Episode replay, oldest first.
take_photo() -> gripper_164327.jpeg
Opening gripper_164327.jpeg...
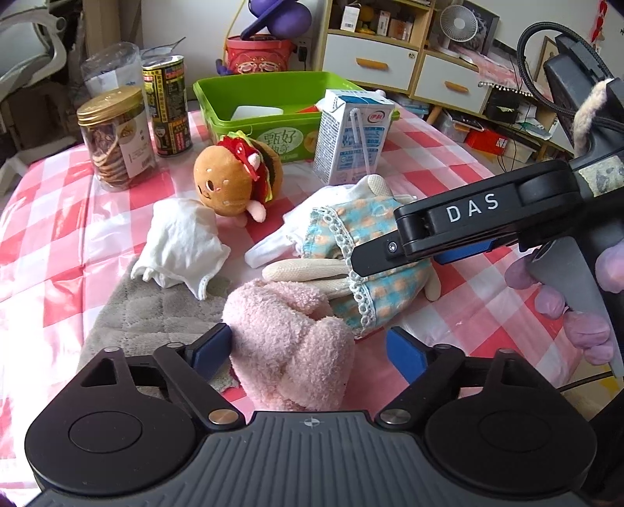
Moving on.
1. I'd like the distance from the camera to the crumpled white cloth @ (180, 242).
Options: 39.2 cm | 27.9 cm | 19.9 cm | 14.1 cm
19.9 cm
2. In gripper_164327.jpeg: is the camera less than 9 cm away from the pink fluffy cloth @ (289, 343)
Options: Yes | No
No
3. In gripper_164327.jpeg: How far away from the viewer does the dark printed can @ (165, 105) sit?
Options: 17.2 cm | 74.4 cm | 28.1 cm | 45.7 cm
28.1 cm
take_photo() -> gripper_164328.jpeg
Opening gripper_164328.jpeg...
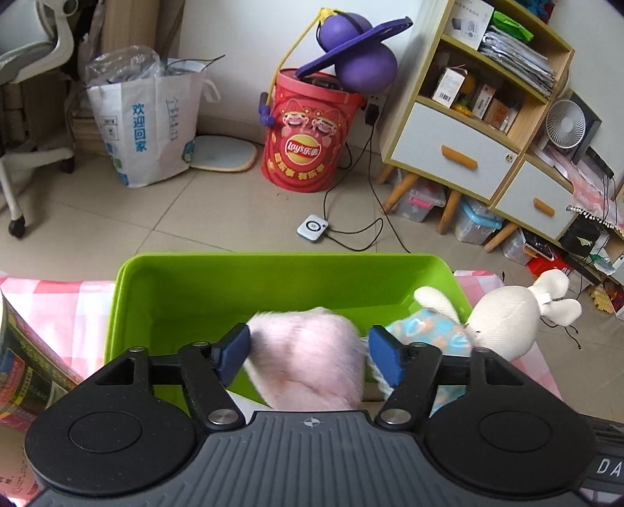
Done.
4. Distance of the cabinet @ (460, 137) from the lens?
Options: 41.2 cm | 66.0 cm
66.0 cm
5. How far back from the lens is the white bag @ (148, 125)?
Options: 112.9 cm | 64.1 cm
64.1 cm
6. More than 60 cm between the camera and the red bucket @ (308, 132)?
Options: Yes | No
Yes
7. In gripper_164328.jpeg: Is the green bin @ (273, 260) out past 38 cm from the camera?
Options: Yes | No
No
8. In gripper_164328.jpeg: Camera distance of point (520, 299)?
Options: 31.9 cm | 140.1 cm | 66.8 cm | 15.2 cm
15.2 cm
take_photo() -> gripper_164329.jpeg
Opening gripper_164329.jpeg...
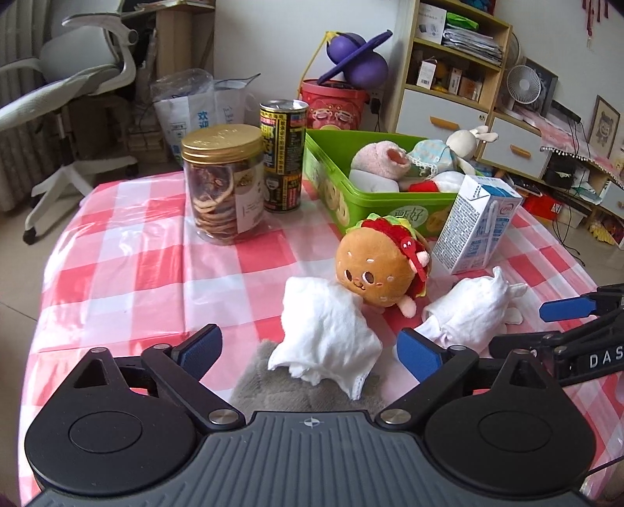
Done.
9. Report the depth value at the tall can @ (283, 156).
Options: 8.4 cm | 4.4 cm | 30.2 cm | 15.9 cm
30.2 cm
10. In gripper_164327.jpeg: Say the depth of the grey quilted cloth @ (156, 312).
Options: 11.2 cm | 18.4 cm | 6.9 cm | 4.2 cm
18.4 cm
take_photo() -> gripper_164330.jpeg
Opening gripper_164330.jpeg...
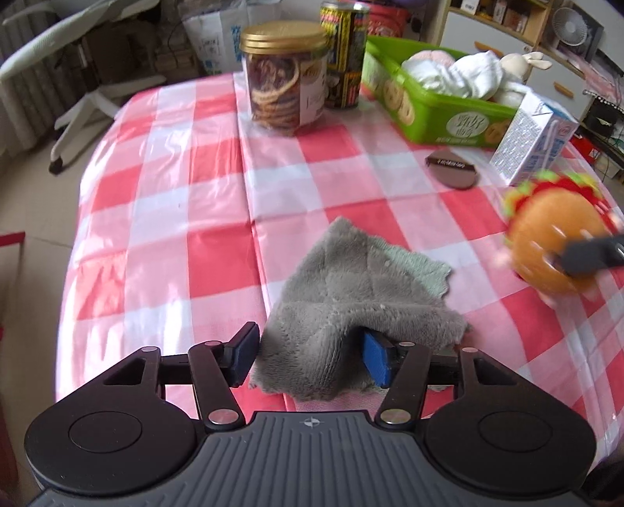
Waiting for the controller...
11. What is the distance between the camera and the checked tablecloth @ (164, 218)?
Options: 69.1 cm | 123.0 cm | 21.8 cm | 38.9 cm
21.8 cm
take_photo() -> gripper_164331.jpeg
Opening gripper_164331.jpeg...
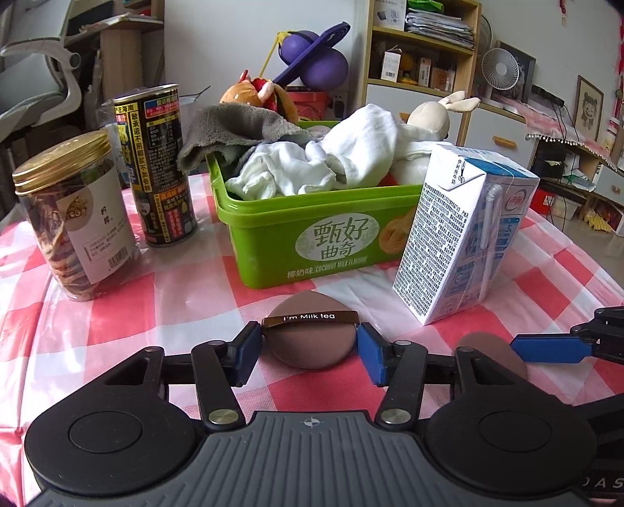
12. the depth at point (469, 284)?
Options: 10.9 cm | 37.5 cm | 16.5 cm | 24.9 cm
16.5 cm
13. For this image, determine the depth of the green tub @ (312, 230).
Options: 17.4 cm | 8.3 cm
17.4 cm
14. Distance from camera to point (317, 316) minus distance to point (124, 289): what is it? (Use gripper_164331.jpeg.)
-2.5 cm
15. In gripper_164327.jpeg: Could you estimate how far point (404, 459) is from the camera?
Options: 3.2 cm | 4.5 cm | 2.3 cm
4.5 cm
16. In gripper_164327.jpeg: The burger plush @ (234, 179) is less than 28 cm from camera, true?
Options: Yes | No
Yes
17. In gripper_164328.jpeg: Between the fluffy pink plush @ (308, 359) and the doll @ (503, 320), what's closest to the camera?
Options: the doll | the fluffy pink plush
the fluffy pink plush
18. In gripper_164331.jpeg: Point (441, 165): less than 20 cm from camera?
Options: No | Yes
Yes
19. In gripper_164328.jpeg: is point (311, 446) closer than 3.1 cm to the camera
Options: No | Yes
No
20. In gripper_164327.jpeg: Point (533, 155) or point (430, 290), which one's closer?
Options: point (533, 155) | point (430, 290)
point (430, 290)
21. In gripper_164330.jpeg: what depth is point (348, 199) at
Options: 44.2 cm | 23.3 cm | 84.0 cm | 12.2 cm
23.3 cm
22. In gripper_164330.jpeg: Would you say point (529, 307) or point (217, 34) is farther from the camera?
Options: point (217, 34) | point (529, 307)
point (217, 34)
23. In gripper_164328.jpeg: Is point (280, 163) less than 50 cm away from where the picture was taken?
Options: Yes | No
No
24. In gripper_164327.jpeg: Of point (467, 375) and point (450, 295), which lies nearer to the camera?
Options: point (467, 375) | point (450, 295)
point (467, 375)
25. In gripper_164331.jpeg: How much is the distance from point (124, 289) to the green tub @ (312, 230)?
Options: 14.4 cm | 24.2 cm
14.4 cm
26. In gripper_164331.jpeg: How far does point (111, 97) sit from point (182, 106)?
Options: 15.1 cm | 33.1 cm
33.1 cm
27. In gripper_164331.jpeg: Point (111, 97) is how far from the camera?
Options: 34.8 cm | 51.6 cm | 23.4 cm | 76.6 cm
76.6 cm
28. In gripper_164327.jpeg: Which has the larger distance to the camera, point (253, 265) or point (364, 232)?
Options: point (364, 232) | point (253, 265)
point (253, 265)
